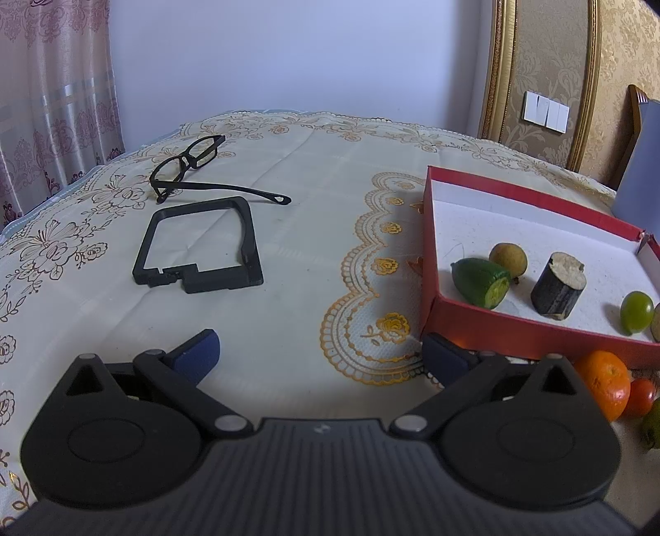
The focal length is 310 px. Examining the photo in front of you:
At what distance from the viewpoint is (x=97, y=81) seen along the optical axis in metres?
0.716

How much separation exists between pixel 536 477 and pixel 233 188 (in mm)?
280

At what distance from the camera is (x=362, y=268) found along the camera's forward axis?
20.5 centimetres

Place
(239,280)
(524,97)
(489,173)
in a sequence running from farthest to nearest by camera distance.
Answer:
(524,97) > (489,173) > (239,280)

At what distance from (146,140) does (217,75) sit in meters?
0.361

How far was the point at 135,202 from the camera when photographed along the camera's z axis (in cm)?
27.9

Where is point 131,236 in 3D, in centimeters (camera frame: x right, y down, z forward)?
(-16.4, -2.1, 22.9)

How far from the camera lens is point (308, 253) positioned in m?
0.217

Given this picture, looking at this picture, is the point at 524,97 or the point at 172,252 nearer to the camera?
the point at 172,252

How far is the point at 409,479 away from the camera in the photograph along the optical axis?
0.142ft

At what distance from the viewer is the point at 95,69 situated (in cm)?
68.3

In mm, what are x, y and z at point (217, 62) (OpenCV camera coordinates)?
(-316, -599, 754)

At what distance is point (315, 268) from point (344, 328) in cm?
5.4

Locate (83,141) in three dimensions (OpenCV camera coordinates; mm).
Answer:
(-810, -405, 756)

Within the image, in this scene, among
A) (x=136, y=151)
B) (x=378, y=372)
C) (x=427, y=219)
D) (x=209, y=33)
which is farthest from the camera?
(x=209, y=33)

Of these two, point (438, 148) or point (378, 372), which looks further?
point (438, 148)

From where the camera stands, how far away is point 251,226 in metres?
0.234

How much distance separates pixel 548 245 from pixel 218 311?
283mm

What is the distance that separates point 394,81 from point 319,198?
2.247 feet

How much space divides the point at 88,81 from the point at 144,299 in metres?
1.057

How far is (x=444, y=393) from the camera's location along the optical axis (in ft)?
0.230

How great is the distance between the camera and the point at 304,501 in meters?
0.040

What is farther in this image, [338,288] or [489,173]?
[489,173]
